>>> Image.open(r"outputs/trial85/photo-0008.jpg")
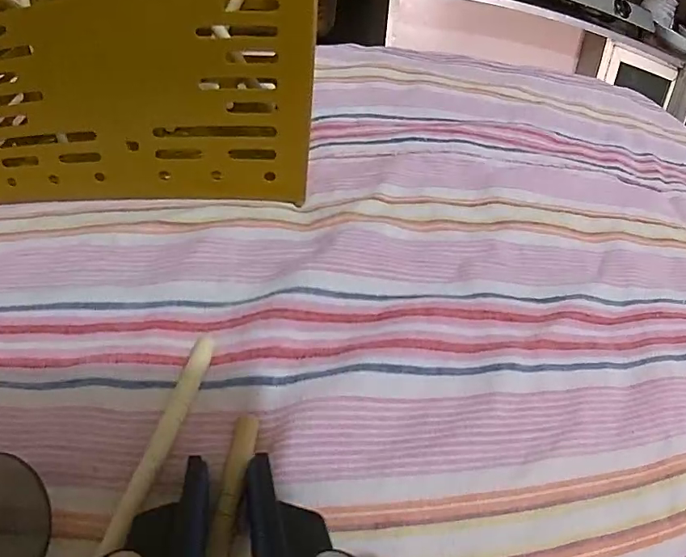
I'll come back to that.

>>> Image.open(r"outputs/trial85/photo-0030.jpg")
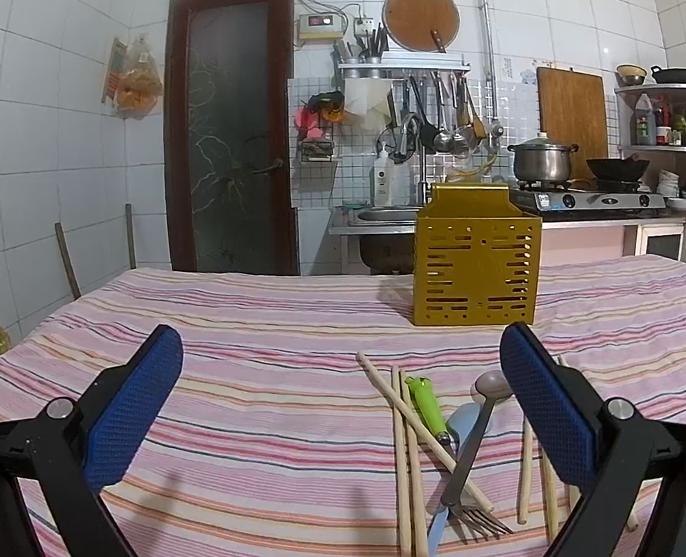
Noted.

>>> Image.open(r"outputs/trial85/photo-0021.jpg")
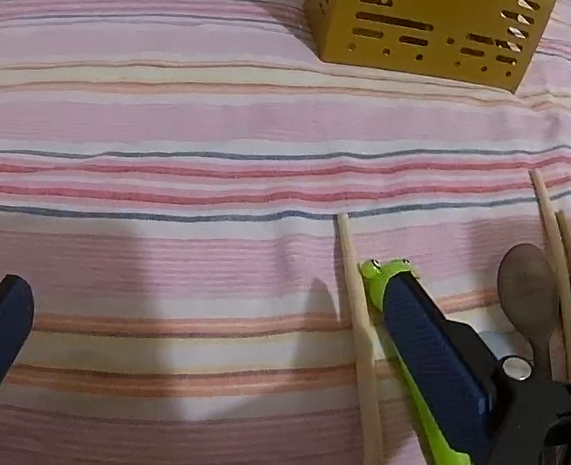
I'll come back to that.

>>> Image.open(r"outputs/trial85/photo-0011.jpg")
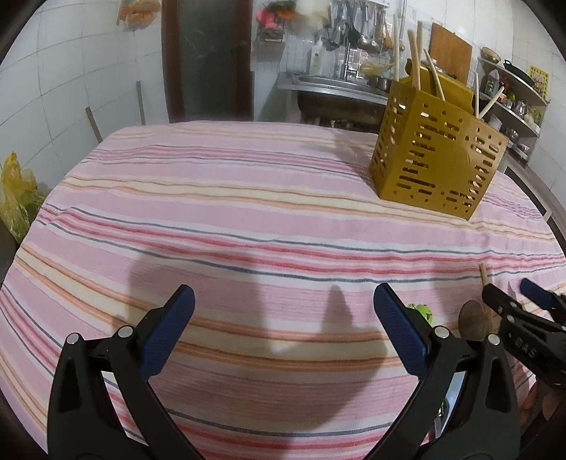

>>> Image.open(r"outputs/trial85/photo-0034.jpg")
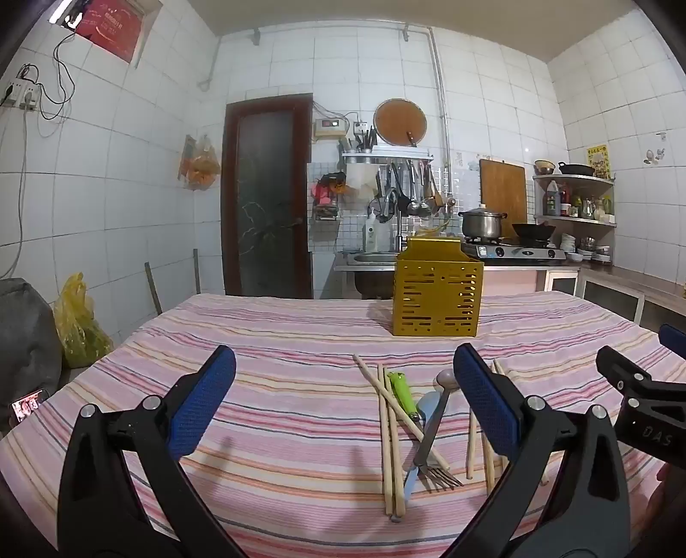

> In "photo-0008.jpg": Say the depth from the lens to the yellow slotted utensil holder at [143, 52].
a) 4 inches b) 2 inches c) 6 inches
c
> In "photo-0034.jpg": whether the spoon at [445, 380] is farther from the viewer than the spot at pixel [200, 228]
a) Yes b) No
b
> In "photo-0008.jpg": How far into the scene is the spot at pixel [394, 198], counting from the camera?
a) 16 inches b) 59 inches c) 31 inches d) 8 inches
d
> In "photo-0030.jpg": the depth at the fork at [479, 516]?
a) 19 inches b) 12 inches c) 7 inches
c
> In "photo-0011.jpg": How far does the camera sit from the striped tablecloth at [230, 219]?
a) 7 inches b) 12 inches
a
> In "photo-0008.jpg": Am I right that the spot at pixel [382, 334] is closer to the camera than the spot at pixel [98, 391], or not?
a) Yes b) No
b
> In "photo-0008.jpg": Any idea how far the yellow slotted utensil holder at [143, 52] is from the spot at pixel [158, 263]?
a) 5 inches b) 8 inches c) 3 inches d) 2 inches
c
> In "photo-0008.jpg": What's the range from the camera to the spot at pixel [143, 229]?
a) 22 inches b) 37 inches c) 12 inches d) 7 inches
d
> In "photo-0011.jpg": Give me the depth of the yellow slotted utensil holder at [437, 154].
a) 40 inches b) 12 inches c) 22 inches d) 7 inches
d
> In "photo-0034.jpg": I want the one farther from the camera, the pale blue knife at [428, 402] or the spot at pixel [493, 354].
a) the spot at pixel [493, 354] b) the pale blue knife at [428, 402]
a
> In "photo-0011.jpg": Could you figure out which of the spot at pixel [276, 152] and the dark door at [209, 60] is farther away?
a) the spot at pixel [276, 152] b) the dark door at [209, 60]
b
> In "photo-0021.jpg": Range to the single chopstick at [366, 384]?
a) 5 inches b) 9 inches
a
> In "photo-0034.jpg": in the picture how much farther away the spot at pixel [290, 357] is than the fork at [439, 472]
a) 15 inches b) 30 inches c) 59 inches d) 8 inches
d
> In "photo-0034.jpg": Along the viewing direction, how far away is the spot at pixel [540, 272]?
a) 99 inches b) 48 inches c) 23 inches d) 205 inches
b
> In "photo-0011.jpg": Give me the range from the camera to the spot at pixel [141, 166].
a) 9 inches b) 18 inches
a
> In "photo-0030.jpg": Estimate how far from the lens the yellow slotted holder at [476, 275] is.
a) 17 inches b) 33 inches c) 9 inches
a
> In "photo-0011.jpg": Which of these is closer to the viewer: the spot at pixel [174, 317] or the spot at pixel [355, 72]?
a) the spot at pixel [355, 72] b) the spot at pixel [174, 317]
b
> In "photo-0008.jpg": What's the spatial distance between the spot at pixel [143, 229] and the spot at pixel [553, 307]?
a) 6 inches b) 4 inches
a
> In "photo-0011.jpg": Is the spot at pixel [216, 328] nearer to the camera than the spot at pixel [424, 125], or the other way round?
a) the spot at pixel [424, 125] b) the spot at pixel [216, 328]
b
